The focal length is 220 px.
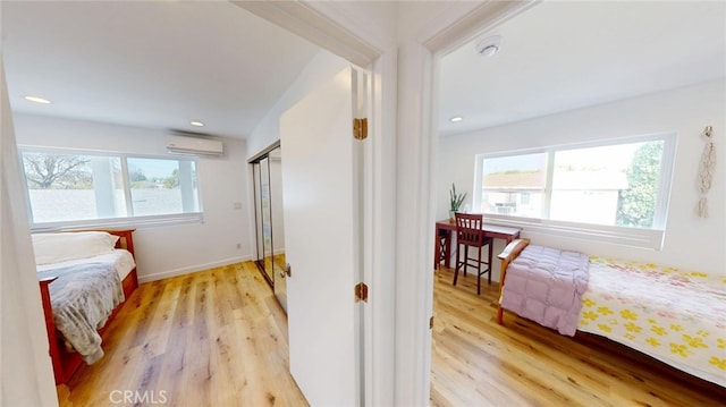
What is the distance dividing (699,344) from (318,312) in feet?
7.79

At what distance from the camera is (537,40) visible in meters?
1.32

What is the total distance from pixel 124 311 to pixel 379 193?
3.32m

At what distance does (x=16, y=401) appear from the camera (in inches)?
12.4

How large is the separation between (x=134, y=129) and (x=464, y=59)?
400 centimetres

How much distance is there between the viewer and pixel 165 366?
1.72 metres

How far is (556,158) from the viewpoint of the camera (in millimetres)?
2744

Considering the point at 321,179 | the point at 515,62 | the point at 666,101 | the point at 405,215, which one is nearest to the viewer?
the point at 405,215

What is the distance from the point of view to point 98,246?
8.46 ft

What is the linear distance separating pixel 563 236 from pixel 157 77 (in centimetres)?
428

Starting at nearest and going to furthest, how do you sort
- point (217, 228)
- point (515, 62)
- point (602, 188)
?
point (515, 62)
point (602, 188)
point (217, 228)

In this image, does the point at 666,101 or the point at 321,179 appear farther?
the point at 666,101

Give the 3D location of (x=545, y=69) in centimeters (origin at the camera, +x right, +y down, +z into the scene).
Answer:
(134, -98, 163)

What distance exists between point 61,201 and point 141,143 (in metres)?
1.04

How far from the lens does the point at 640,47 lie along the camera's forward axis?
138 centimetres

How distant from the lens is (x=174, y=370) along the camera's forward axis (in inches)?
66.4

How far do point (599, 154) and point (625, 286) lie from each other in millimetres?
1480

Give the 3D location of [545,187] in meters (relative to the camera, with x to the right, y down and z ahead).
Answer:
(2.32, -0.20, 2.83)

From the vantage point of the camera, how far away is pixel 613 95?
2135 millimetres

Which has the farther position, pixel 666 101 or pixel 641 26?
pixel 666 101

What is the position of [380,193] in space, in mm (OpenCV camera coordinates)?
(72, -42, 913)

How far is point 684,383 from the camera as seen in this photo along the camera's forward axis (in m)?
1.54

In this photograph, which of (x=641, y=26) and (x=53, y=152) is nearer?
(x=641, y=26)
